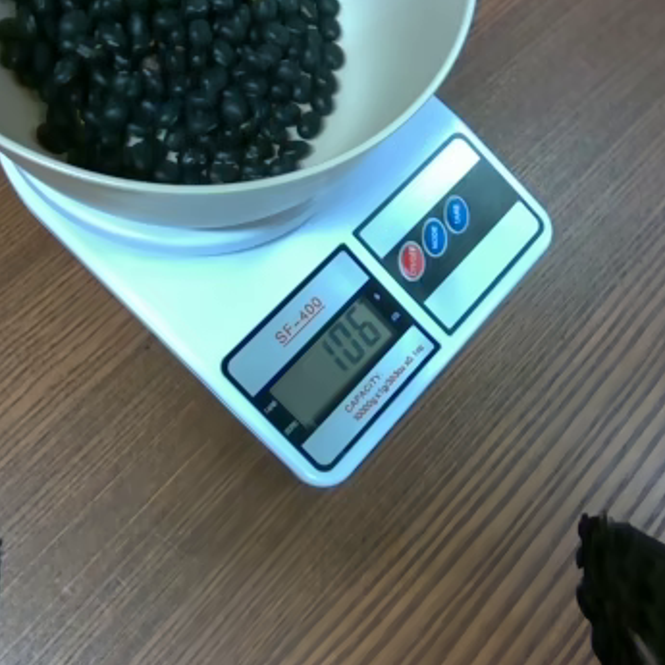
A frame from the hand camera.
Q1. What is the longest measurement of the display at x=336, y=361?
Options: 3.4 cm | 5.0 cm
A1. 5.0 cm

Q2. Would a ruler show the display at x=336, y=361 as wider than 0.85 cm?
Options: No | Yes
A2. Yes

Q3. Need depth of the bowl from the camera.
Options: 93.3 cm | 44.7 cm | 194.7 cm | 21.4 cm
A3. 21.4 cm

